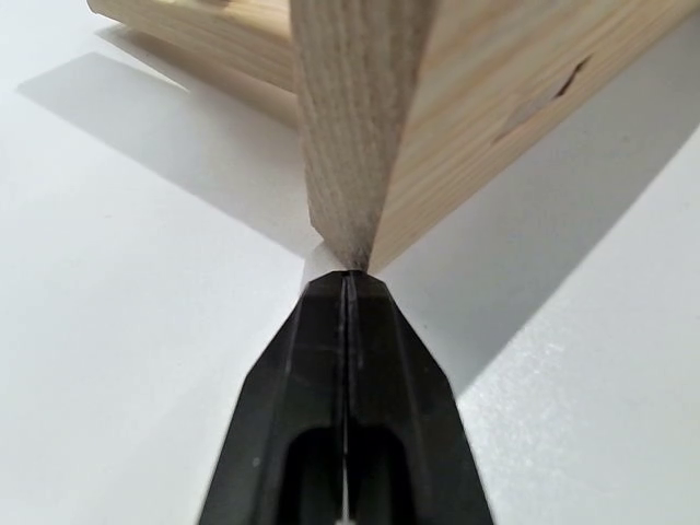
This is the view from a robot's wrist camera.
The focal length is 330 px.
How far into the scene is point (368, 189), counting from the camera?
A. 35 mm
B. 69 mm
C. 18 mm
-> B
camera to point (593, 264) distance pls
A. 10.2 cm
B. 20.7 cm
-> A
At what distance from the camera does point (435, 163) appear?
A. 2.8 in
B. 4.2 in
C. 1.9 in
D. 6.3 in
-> A
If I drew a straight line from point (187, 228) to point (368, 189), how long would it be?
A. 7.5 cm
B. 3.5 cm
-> A
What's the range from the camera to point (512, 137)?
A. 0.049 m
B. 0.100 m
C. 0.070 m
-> B
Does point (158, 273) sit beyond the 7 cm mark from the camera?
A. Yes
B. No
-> A
